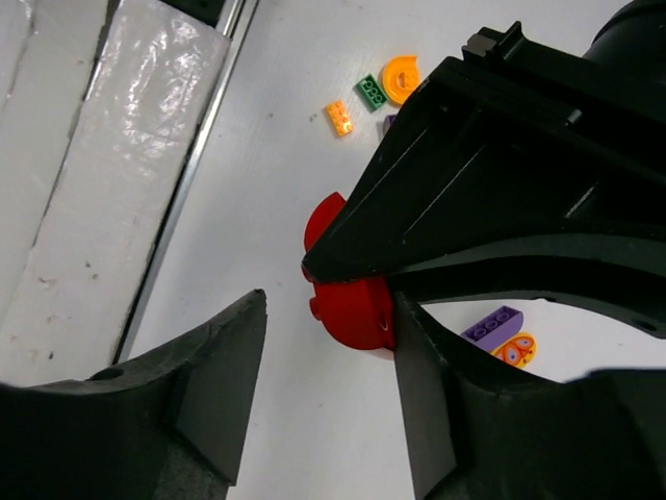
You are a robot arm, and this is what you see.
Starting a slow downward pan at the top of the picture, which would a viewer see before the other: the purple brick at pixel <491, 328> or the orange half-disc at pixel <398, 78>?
the orange half-disc
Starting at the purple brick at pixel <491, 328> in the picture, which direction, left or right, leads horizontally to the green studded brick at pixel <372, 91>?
left
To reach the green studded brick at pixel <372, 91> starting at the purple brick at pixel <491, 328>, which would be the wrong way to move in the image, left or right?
right
